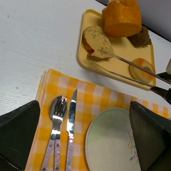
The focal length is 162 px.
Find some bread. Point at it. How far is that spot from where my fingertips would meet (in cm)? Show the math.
Where the fingertips would meet: at (83, 104), depth ≈ 14.9 cm
Bread: at (97, 40), depth ≈ 48.3 cm
Forward = object depth − fingertip depth = 48.3 − 14.9 = 33.4 cm
Right of the fingertips ≈ 3.0 cm
Down from the fingertips ≈ -15.2 cm
Total distance = √(forward² + right² + down²) = √(33.4² + 3.0² + (-15.2)²) = 36.8 cm
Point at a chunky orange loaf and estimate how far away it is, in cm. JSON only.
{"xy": [122, 15], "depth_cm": 45.0}
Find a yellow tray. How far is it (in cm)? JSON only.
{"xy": [84, 60], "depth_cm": 46.7}
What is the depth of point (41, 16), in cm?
44.6
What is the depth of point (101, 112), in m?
0.43
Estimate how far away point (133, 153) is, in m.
0.44
